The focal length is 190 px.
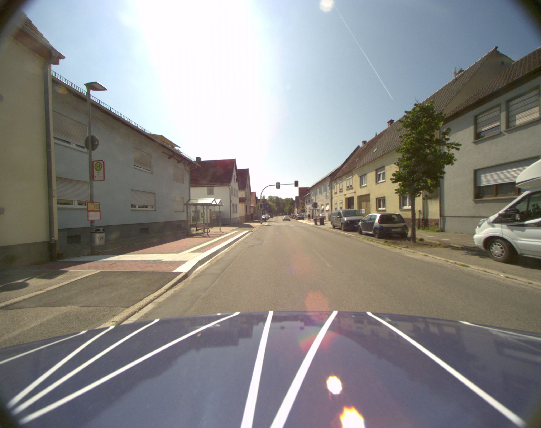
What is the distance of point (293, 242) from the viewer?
1121 cm

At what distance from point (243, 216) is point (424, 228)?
32.4 metres

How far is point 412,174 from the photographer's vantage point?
8481 millimetres

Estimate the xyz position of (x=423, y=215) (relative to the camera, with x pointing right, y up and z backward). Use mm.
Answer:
(11081, 69, -13856)

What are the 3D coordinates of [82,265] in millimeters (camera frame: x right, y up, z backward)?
(-6115, -1597, -6153)

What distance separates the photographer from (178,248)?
30.1 ft

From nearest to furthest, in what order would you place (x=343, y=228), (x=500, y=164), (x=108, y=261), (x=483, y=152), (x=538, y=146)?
(x=108, y=261) → (x=538, y=146) → (x=500, y=164) → (x=483, y=152) → (x=343, y=228)

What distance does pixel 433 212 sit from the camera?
13.1 metres

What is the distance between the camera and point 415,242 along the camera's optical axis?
28.8 ft

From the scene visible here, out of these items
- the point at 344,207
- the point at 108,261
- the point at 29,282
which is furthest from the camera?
the point at 344,207

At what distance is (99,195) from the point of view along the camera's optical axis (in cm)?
982

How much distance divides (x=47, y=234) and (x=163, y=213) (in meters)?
9.51

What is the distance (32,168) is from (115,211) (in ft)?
18.1

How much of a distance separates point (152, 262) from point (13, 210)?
3.75m

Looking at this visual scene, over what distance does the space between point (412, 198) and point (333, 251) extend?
492 cm

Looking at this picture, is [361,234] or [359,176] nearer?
[361,234]

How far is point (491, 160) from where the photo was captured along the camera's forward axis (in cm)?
956

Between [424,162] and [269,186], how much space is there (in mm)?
22513

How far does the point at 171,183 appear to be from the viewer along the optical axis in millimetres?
16369

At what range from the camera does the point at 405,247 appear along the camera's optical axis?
8747 mm

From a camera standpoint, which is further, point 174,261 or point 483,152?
point 483,152

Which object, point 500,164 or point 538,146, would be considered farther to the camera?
point 500,164

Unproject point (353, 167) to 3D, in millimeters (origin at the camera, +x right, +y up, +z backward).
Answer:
(11574, 6932, -26877)
